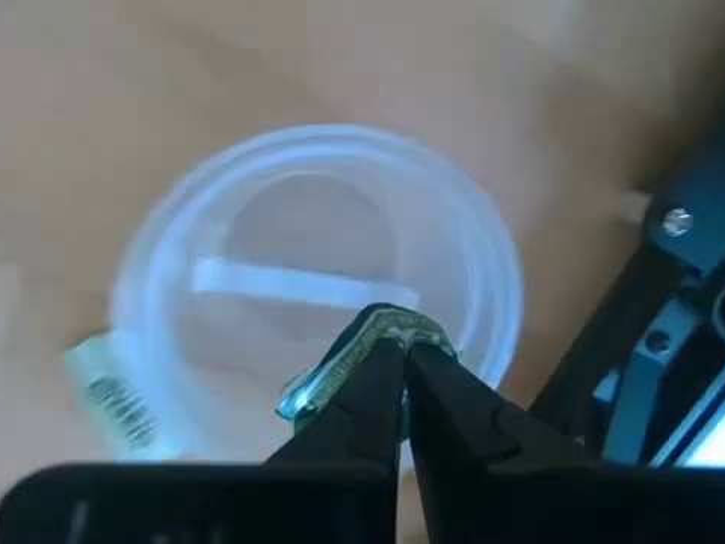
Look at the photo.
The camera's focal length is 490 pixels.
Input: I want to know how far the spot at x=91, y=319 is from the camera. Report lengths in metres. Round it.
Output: I'd say 0.17 metres.
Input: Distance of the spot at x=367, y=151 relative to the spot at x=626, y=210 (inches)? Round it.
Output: Straight line: 4 inches.
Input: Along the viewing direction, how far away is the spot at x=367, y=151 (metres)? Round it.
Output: Roughly 0.16 metres from the viewpoint.
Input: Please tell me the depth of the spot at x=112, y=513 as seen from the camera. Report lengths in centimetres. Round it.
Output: Close to 4 centimetres.
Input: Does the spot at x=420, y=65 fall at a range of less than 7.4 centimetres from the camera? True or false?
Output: false
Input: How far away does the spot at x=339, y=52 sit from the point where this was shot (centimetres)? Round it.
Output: 15 centimetres from the camera.
